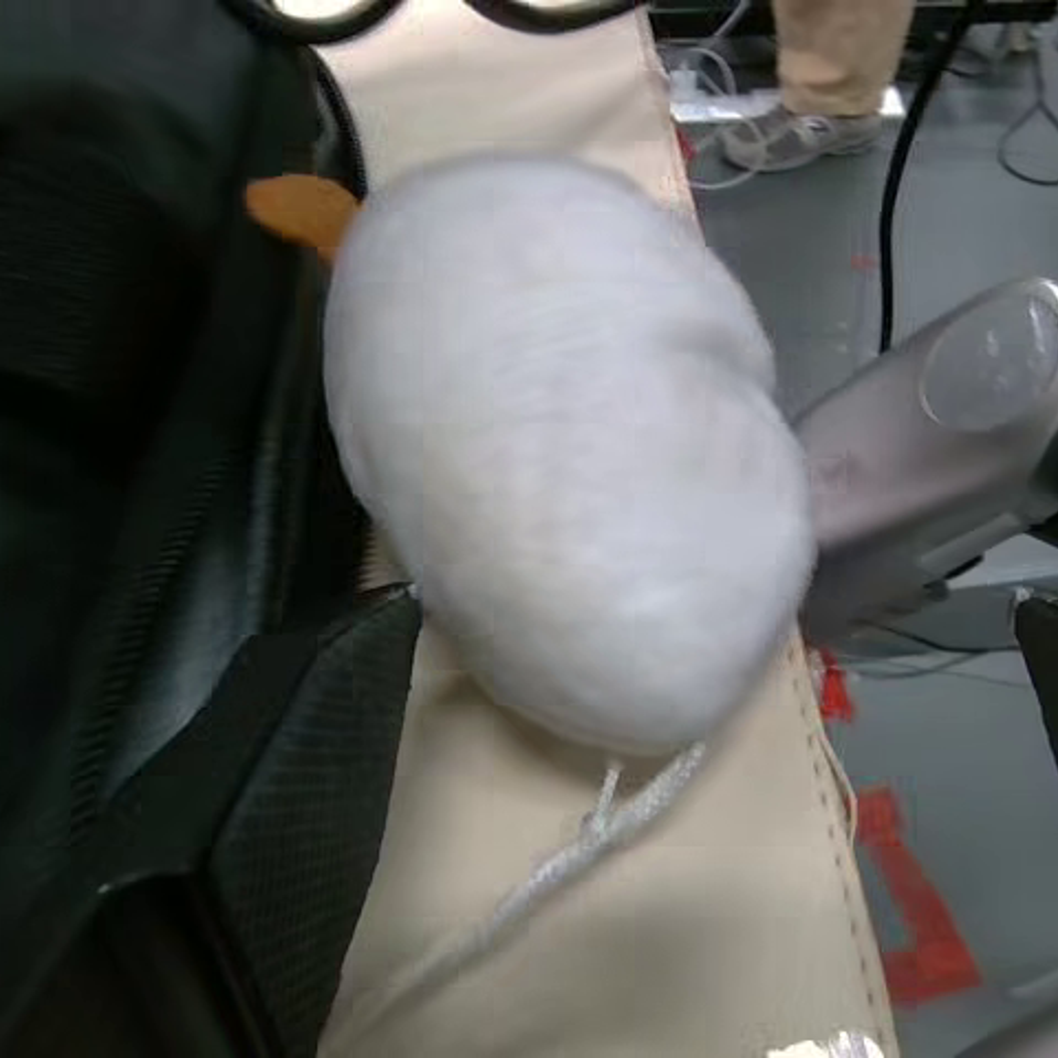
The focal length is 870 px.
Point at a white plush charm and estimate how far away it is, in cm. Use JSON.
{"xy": [569, 446], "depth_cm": 9.5}
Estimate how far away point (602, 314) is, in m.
0.10
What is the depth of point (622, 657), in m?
0.09
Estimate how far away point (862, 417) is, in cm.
33.9
